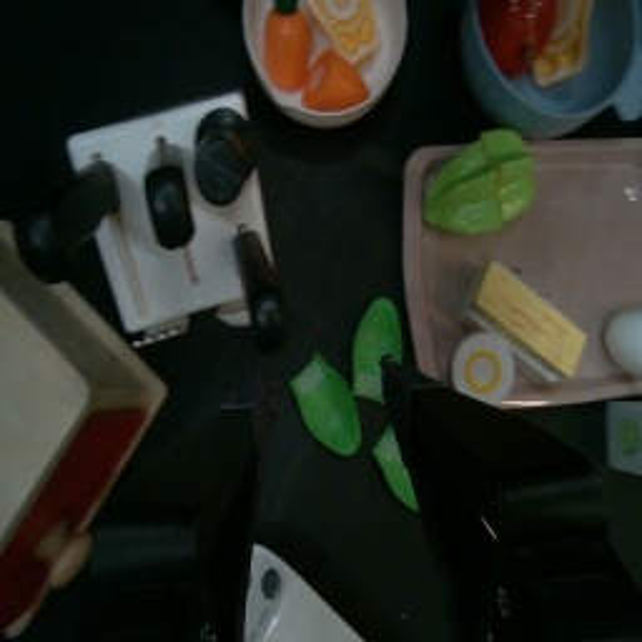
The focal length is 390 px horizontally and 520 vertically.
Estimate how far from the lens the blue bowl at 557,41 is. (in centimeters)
28.9 cm

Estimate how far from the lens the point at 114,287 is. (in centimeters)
16.9 cm

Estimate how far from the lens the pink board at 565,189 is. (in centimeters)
30.9 cm

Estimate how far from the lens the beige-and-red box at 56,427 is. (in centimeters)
16.4 cm

